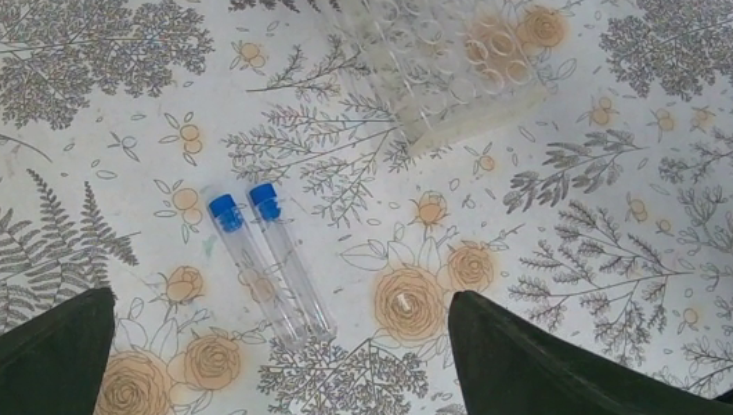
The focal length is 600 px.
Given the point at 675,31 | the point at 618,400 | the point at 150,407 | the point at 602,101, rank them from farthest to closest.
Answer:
1. the point at 675,31
2. the point at 602,101
3. the point at 150,407
4. the point at 618,400

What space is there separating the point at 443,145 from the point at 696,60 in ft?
0.672

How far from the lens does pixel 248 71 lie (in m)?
0.328

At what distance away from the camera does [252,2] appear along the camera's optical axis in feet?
1.121

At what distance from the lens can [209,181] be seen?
302 mm

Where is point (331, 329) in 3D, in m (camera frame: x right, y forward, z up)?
(-0.018, 0.293, -0.061)

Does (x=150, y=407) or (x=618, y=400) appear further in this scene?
(x=150, y=407)

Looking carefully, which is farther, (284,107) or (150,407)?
(284,107)

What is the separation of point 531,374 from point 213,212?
214mm

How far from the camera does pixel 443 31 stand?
0.374 m

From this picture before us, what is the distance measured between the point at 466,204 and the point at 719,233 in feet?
0.554

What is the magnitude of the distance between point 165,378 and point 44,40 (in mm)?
187

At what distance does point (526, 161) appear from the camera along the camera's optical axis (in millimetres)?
366

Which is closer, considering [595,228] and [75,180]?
[75,180]

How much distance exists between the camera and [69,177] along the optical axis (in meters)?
0.280

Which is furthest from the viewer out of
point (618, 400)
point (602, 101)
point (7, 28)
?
point (602, 101)

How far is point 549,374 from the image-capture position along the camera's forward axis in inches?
3.84

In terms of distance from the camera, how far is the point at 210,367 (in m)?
0.275

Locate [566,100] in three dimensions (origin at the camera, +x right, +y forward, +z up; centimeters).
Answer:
(12.2, 38.8, 6.6)

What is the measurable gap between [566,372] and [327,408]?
21.0 cm

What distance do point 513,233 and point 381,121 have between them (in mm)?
98

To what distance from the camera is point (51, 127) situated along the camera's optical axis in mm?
284

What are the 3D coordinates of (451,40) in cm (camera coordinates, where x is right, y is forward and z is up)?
(5.0, 37.4, 10.1)
